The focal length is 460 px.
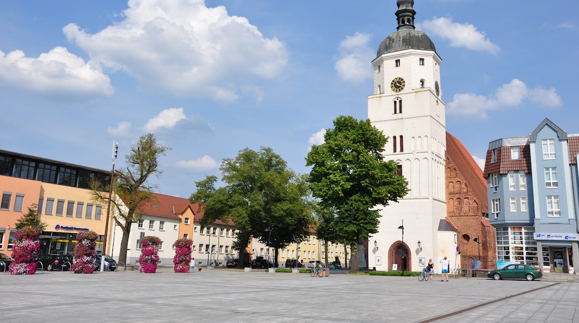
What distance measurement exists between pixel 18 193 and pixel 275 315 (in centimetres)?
4513

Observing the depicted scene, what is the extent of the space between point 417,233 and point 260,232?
59.6 feet

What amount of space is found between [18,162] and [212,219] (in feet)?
69.1

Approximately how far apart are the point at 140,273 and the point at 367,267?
104 ft

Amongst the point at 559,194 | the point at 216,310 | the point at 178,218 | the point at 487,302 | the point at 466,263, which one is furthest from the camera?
the point at 178,218

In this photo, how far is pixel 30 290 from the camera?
16109 mm

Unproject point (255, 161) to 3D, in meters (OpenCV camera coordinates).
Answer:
(-4.03, 0.03, 54.62)

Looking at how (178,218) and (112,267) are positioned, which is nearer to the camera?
(112,267)

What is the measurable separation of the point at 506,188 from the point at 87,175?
159ft

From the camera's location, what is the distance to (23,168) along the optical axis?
48.2m

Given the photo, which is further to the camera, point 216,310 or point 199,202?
point 199,202

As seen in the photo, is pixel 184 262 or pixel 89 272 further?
pixel 184 262

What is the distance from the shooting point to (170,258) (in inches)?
2554

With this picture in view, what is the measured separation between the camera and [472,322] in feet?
35.0

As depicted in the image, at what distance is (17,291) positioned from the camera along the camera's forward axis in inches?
622

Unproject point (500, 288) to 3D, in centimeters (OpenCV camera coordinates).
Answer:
(1121, 674, 2427)

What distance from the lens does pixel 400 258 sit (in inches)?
2096

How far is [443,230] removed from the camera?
53.1 metres

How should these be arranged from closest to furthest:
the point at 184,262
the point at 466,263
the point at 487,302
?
the point at 487,302
the point at 184,262
the point at 466,263

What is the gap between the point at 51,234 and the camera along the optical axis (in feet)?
158

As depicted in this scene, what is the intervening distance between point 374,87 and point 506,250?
82.1ft

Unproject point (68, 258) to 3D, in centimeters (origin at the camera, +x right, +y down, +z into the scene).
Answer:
(-1741, 760, 3588)

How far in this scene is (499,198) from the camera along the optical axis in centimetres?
4988
